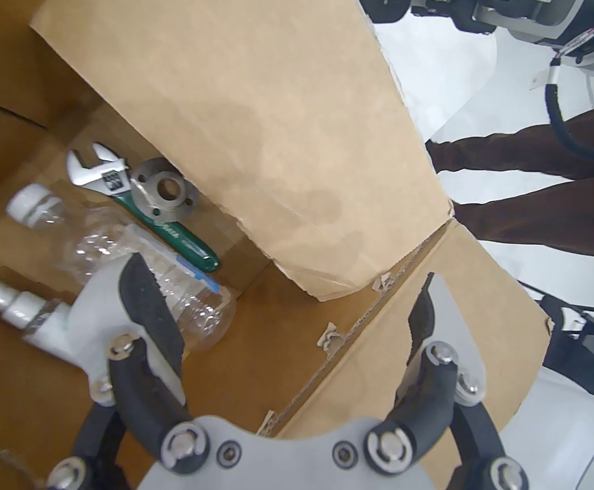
What's the depth to the surface at <239, 53>?
Answer: 5.1 inches
From the camera, how far is the surface at <22, 425>?
Answer: 6.0 inches
How far does the surface at <24, 225> lie from the point of view of this shot?
Answer: 8.1 inches
